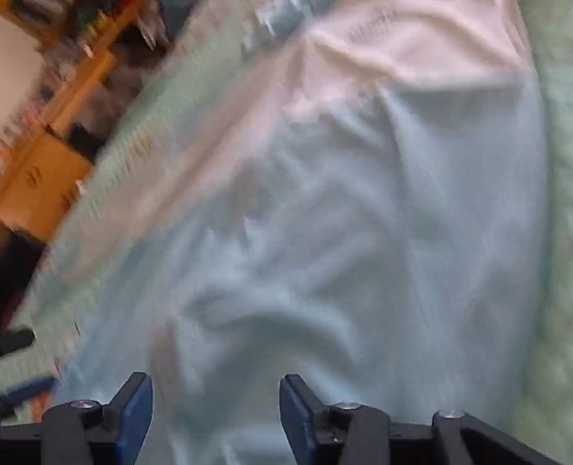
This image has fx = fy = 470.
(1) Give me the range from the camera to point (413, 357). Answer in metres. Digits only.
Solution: 0.158
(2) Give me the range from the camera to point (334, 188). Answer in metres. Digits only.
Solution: 0.257
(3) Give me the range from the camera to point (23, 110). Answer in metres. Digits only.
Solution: 2.135
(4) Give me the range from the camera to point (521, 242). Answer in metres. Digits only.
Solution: 0.150
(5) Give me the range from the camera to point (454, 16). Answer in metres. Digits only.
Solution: 0.267
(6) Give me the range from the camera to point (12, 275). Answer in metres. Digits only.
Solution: 1.401
